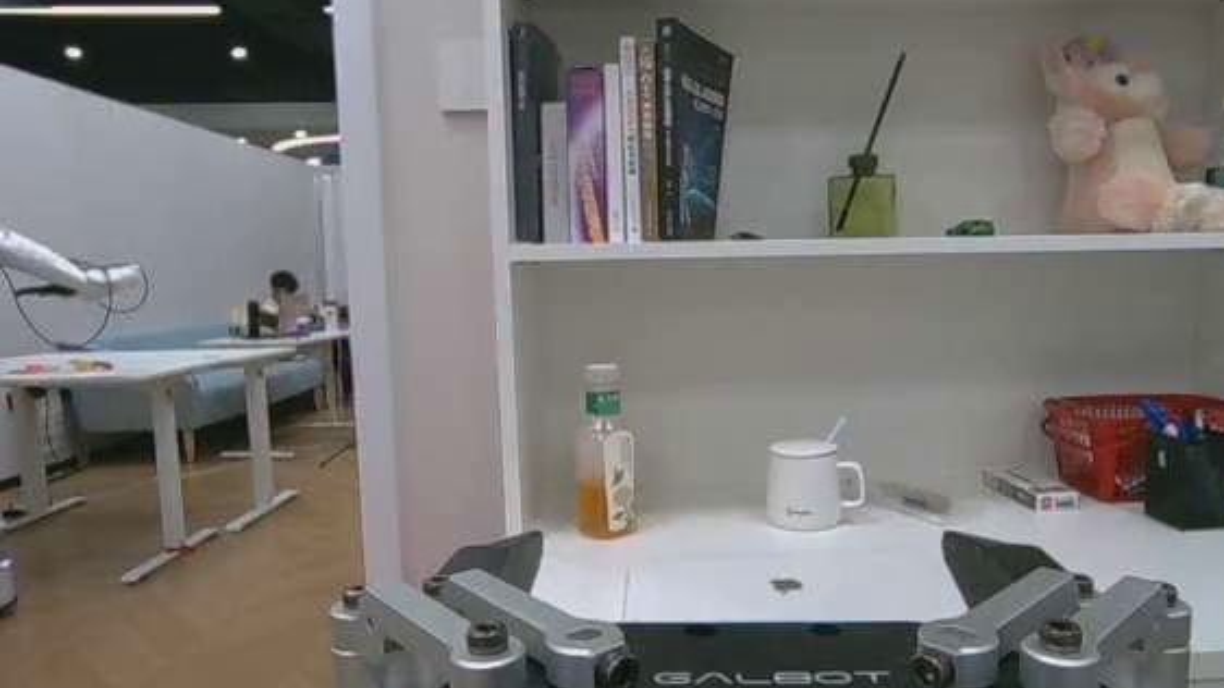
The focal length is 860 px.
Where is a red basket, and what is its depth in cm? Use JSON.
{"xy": [1096, 432], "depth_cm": 109.3}
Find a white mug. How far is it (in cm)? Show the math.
Position in the image: (806, 501)
Endpoints: (816, 440), (816, 530)
Size in pixels = 530 − 440 = 90 px
Physical size ≈ 10.6 cm
Distance = focal length × physical size / size in pixels = 860 × 10.6 / 90 = 101.3 cm
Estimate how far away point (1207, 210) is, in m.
1.049
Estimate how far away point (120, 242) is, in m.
4.638
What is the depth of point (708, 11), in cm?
116.4
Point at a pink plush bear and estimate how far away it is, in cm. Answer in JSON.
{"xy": [1116, 142], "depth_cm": 109.4}
